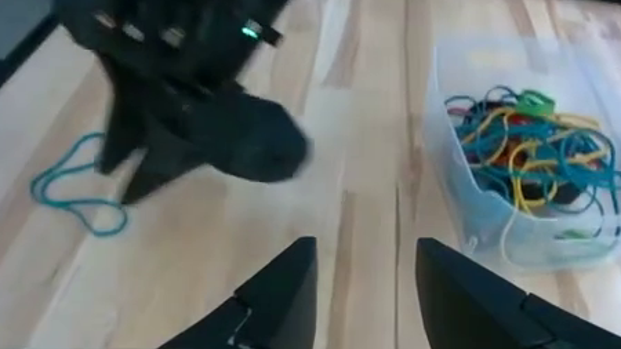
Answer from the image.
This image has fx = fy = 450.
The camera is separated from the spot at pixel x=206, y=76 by 10.2 inches.
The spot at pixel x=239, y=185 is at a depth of 14.2 inches.
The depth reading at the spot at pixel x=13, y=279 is 11.8 inches.
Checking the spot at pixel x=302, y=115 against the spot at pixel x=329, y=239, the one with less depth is the spot at pixel x=329, y=239.
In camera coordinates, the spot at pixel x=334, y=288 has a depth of 12.1 inches.
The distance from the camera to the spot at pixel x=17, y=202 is 13.3 inches.
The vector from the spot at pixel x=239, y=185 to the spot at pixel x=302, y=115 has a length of 4.0 inches.
